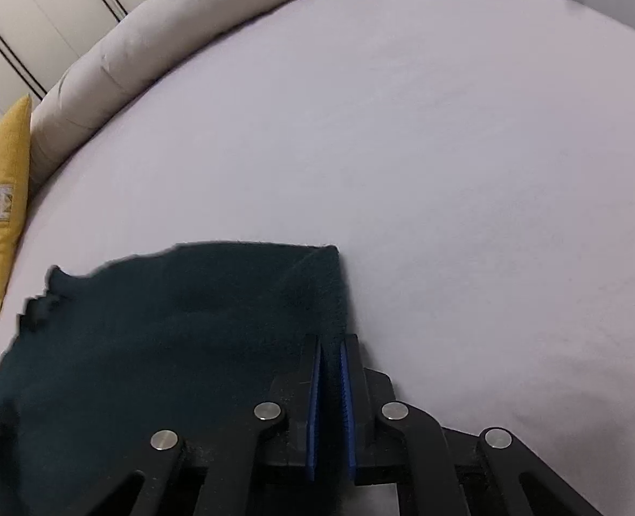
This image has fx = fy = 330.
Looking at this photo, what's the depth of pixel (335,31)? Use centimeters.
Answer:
About 28.3 cm
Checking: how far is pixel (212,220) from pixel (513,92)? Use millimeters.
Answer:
About 200 mm
